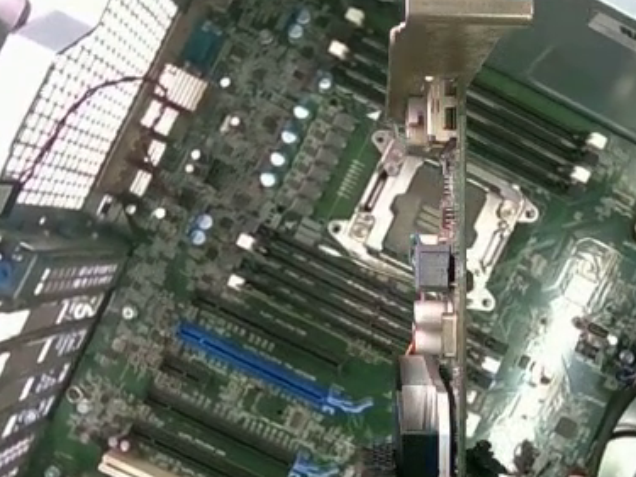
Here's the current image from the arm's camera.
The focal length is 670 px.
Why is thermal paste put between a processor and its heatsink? It fills tiny air gaps so heat passes more easily from the processor to the heatsink.
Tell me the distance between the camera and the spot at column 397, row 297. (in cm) 36.9
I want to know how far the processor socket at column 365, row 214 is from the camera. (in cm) 36.8
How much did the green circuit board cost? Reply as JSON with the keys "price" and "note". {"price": null, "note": "The photo can't show what the board cost."}
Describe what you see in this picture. This is a view down onto a green computer motherboard, with a metal-framed processor socket, long dark slots on either side of it and a blue slot lower down. A narrow card with a metal bracket at its top is seen edge-on in front of the board. Part of a pale grid-like panel and a dark cable show at the upper left.
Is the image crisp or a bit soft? A bit soft and blurry.
